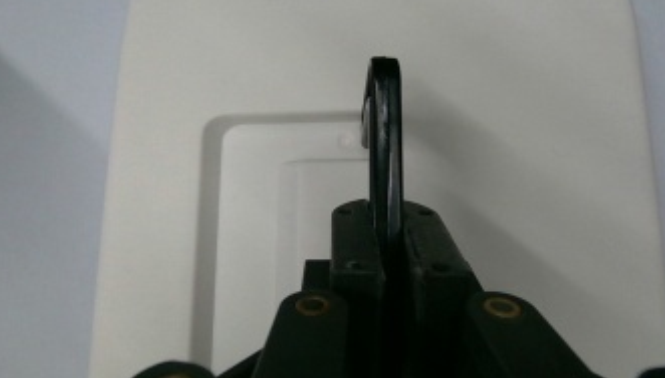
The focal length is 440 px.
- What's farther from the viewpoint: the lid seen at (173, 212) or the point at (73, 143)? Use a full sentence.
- Given the lid seen at (173, 212) and the point at (73, 143), the farther one from the lens is the point at (73, 143).
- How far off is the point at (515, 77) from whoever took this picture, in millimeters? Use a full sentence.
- From the lens, the point at (515, 77) is about 144 millimeters away.
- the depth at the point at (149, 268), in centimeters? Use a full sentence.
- The point at (149, 268) has a depth from the camera of 14.0 centimeters.
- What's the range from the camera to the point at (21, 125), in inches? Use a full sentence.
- The point at (21, 125) has a depth from the camera of 7.1 inches.
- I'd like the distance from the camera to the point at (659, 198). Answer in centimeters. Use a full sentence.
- The distance between the lens and the point at (659, 198) is 15.6 centimeters.
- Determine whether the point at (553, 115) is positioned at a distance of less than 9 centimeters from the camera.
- Nope.
